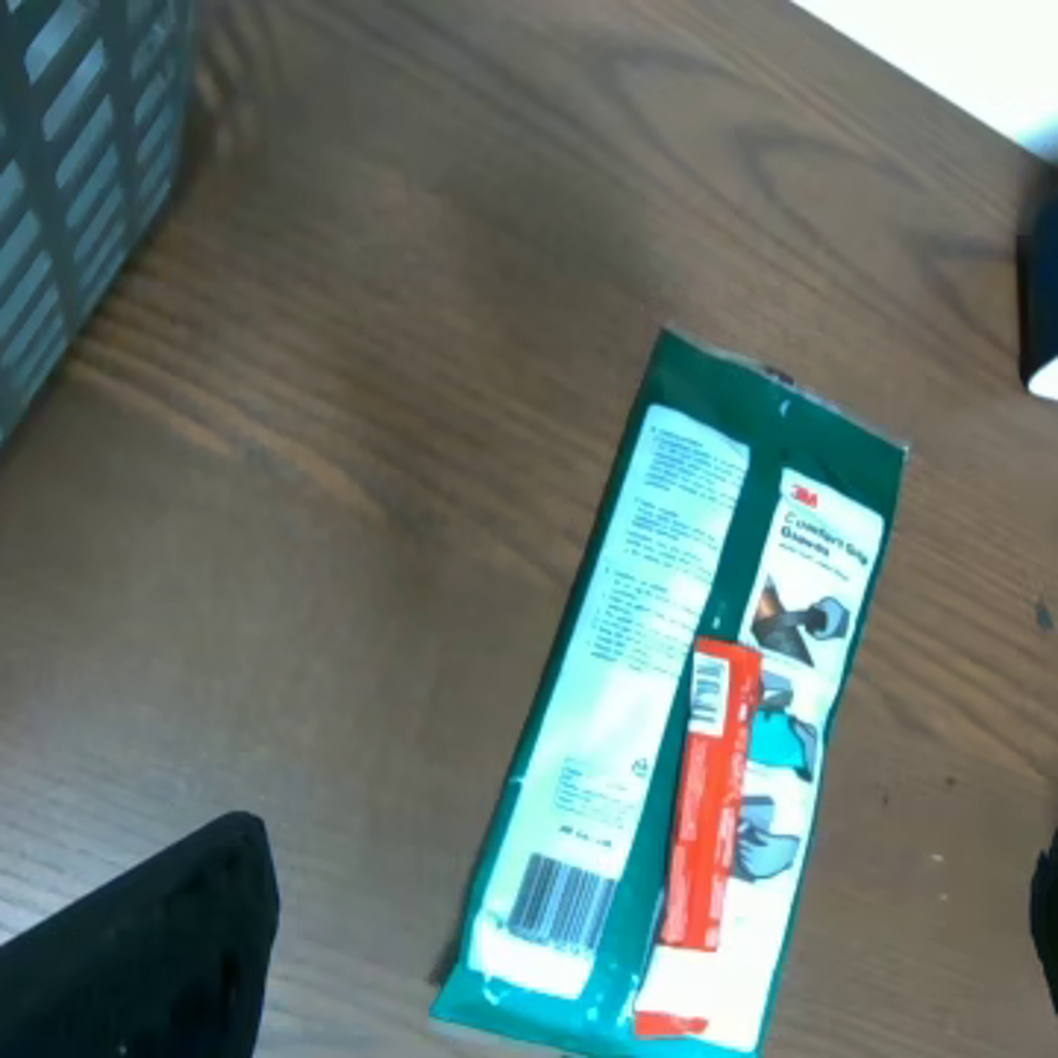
Measured against the green pack, the white barcode label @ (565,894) falls to the left in the image.
Vertical direction in the photo, the green pack to the white barcode label: down.
